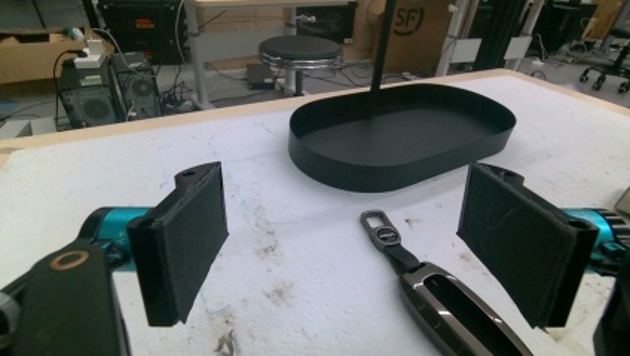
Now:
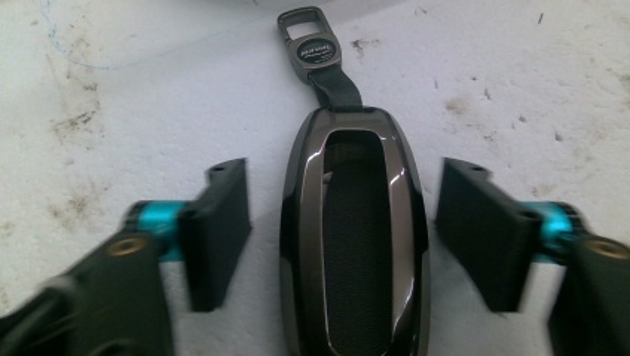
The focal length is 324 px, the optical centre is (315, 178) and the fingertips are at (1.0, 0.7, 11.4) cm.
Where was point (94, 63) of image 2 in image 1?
[269, 219]
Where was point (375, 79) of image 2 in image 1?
[420, 240]
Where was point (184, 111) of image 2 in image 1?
[323, 249]
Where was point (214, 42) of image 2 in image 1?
[330, 214]
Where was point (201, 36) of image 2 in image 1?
[322, 210]
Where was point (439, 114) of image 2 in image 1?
[457, 260]
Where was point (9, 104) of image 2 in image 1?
[229, 238]
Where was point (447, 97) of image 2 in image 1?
[460, 251]
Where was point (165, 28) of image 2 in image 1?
[303, 204]
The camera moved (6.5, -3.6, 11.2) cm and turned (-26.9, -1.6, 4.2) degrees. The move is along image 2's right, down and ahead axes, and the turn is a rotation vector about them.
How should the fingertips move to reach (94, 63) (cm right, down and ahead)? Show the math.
Same point in image 1: (269, 219)
Lens distortion: small
Without the rotation = (269, 219) rotated by (26.9, 1.6, -4.2) degrees = (274, 66)
Parallax in x = 274 - 94 = 180 px
Pixels from centre = 274 - 315 = -41 px
Depth = (focal length * move right - pixels from centre * move ahead) / parallax = (324 * 6.5 - (-41) * 11.2) / 180 = (2106 - (-459.2)) / 180 = 2565.2 / 180 = 14.3 cm
Right of the camera ≈ -9.9 cm
Down from the camera ≈ -5.2 cm
From the fingertips = (right, down, depth) - fingertips = (-9.9, -5.2, 14.3) - (1.0, 0.7, 11.4) = (-10.9, -5.9, 2.9) cm
Between the fingers? no
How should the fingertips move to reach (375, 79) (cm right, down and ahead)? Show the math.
Same point in image 1: (420, 240)
Lens distortion: small
Without the rotation = (420, 240) rotated by (26.9, 1.6, -4.2) degrees = (432, 76)
Parallax in x = 432 - 375 = 57 px
Pixels from centre = 432 - 315 = 117 px
Depth = (focal length * move right - pixels from centre * move ahead) / parallax = (324 * 6.5 - 117 * 11.2) / 57 = (2106 - 1310.4) / 57 = 795.6 / 57 = 14.0 cm
Right of the camera = (x - centre x) * depth / focal length = (375 - 315) * 14.0 / 324 = 2.6 cm
Down from the camera = (y - centre y) * depth / focal length = (79 - 178) * 14.0 / 324 = -4.3 cm
From the fingertips = (right, down, depth) - fingertips = (2.6, -4.3, 14.0) - (1.0, 0.7, 11.4) = (1.6, -5.0, 2.6) cm
Between the fingers? no
